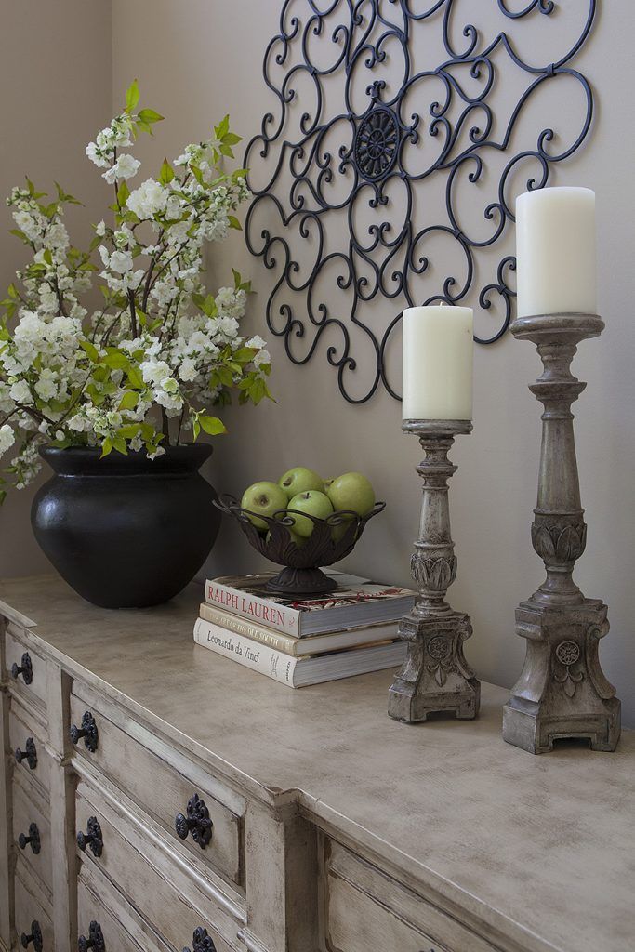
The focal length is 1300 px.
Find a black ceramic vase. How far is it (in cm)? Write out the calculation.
Position in the image: (126, 522)
Opposite edges: (32, 522), (218, 523)
Size in the image = sqrt((218 - 32)^2 + (523 - 522)^2) = 186 px
Actual size ≈ 30.3 cm
Depth = focal length * actual size / size in the image = 1300 * 30.3 / 186 = 211.8 cm
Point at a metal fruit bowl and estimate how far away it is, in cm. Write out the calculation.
Position in the image: (305, 554)
Opposite edges: (219, 509), (350, 550)
Size in the image = sqrt((350 - 219)^2 + (550 - 509)^2) = 137 px
Actual size ≈ 19.5 cm
Depth = focal length * actual size / size in the image = 1300 * 19.5 / 137 = 185.0 cm
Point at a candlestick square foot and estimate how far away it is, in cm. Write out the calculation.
Position in the image: (562, 679)
Opposite edges: (550, 749), (565, 606)
Size in the image = sqrt((565 - 550)^2 + (749 - 606)^2) = 144 px
Actual size ≈ 16.1 cm
Depth = focal length * actual size / size in the image = 1300 * 16.1 / 144 = 145.3 cm
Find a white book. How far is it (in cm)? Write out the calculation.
Position in the image: (297, 666)
Opposite edges: (194, 639), (400, 664)
Size in the image = sqrt((400 - 194)^2 + (664 - 639)^2) = 208 px
Actual size ≈ 28.0 cm
Depth = focal length * actual size / size in the image = 1300 * 28.0 / 208 = 175.0 cm
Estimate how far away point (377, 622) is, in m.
1.788
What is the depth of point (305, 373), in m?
2.165
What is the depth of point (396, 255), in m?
1.919
